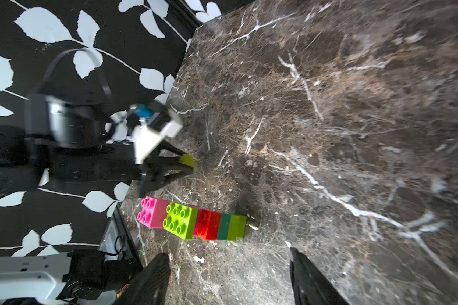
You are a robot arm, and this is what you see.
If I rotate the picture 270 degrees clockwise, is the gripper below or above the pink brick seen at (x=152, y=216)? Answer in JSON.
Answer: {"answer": "above"}
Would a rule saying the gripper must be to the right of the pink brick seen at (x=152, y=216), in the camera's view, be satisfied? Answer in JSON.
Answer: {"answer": "yes"}
